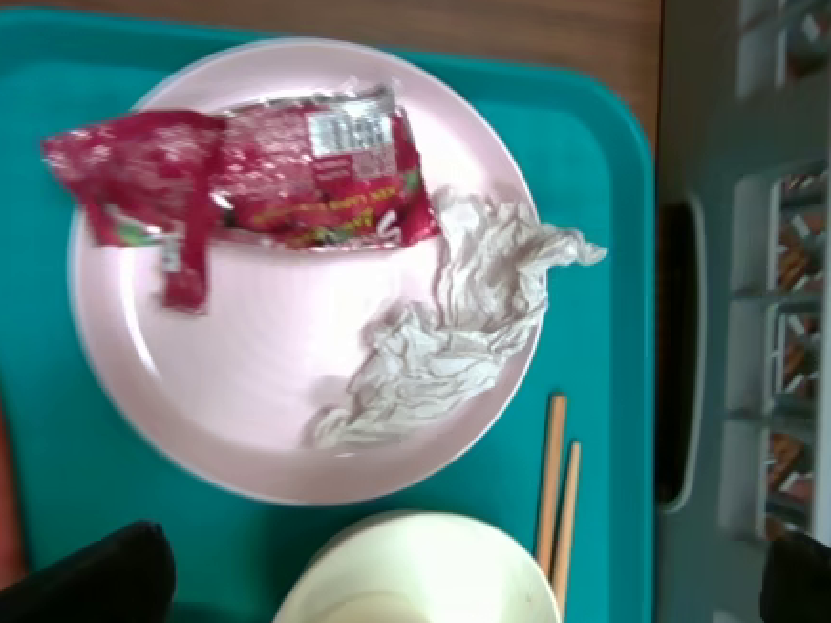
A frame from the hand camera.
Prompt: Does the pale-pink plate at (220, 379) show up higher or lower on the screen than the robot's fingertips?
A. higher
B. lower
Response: A

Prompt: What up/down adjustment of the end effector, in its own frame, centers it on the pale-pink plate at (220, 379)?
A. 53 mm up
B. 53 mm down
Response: B

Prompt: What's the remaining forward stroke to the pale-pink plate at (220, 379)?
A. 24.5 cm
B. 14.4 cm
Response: B

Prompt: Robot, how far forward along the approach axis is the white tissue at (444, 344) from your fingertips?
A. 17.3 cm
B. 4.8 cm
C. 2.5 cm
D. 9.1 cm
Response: A

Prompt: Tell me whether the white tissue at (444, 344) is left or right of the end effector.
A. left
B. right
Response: A

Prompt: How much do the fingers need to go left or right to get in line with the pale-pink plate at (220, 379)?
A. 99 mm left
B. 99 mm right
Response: A

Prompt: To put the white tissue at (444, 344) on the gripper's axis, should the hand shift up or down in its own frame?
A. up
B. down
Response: B

